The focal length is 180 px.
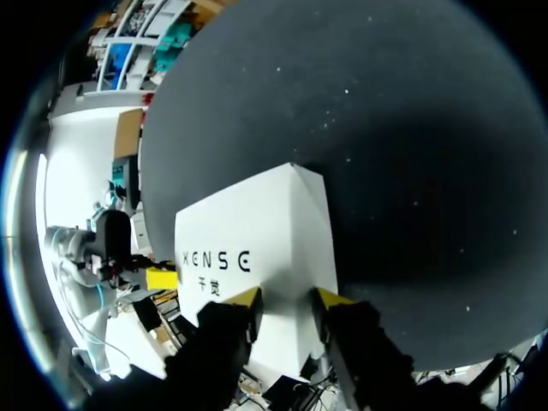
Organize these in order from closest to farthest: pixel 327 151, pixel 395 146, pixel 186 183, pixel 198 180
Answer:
pixel 395 146 < pixel 327 151 < pixel 198 180 < pixel 186 183

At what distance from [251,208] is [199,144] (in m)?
0.18

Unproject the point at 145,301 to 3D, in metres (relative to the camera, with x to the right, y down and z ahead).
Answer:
(-1.494, 0.868, 1.304)

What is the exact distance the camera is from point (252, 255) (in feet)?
0.41

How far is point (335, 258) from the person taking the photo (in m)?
0.14

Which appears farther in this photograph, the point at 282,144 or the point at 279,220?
the point at 282,144

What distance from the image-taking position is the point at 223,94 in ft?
0.61

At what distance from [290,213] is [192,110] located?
0.915ft

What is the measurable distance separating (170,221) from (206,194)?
0.19 meters

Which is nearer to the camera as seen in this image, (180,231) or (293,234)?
(293,234)

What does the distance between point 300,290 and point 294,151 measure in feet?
0.36

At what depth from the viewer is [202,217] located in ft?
0.56

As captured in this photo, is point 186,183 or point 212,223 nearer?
point 212,223

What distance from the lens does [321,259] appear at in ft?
0.41

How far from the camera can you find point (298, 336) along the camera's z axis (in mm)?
101

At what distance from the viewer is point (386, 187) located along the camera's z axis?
0.360 ft

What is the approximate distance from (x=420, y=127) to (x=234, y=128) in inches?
7.33

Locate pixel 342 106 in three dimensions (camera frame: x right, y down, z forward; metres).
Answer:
(0.043, -0.087, 0.114)

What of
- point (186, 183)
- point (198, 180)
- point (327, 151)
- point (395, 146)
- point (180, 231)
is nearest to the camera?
point (395, 146)

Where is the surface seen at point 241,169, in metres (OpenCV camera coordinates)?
(-0.050, -0.055, 0.186)

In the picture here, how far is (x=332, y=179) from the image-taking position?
0.13 metres

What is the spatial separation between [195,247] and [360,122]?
0.646ft

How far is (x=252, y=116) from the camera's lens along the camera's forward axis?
0.16 meters
